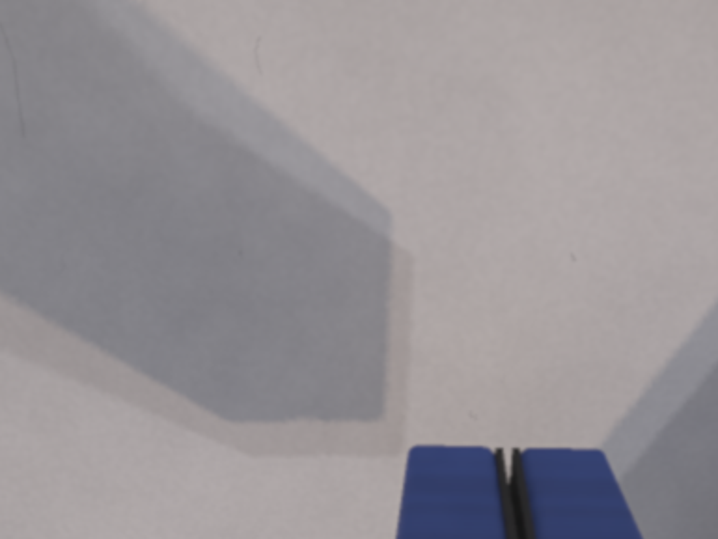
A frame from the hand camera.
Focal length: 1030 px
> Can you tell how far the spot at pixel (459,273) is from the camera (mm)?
It's roughly 95 millimetres from the lens.
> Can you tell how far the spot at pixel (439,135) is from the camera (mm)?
It's roughly 89 millimetres from the lens.
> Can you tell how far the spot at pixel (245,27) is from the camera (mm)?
It's roughly 85 millimetres from the lens.
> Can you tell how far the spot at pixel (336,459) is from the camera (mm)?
It's roughly 105 millimetres from the lens.
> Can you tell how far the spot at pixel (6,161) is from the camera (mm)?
It's roughly 91 millimetres from the lens.
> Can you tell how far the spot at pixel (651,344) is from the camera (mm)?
It's roughly 98 millimetres from the lens.
